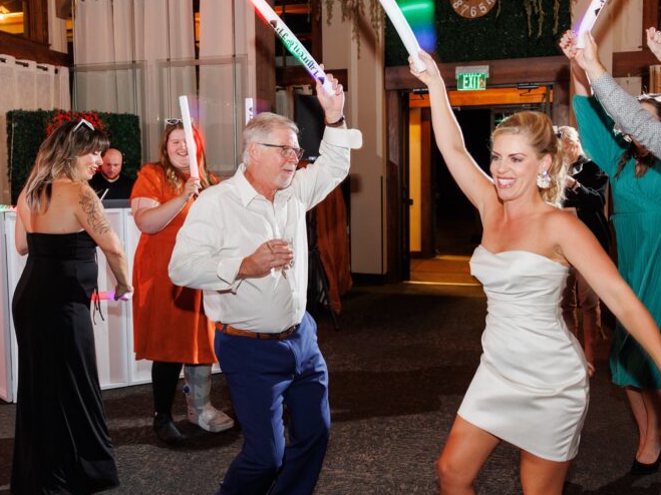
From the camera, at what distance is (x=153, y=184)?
337cm

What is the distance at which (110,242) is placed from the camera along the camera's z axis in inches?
104

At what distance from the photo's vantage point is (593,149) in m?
2.97

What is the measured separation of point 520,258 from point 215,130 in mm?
6129

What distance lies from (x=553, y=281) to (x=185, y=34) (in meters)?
6.87

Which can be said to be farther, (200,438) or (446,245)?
(446,245)

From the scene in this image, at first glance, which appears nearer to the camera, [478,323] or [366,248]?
[478,323]

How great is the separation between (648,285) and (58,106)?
6942 millimetres

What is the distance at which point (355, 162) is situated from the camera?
26.1 ft

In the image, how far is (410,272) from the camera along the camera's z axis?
863 cm

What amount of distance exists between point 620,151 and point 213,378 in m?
2.92

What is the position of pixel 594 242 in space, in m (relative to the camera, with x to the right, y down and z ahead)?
(0.68, -0.01, 1.72)

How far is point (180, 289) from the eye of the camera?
3.51 m

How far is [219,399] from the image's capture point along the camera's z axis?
411 cm

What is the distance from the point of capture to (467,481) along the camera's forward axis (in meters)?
1.81

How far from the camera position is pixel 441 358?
4879mm

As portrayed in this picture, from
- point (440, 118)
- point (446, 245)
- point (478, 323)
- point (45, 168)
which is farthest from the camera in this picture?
point (446, 245)

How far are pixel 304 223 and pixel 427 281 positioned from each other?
19.6 ft

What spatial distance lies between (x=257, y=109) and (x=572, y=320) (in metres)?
3.86

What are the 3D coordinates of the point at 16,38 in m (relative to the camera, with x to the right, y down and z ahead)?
(-3.47, -2.31, 7.29)

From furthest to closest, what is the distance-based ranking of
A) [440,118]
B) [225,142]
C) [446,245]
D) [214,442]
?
1. [446,245]
2. [225,142]
3. [214,442]
4. [440,118]

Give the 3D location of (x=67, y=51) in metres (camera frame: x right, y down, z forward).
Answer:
(-3.27, -2.44, 8.21)
